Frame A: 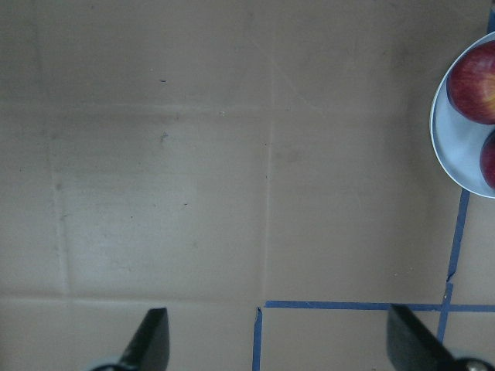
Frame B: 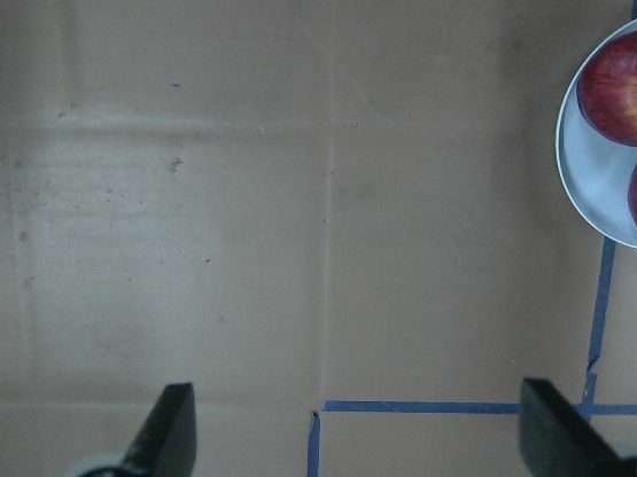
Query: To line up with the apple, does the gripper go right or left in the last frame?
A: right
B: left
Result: A
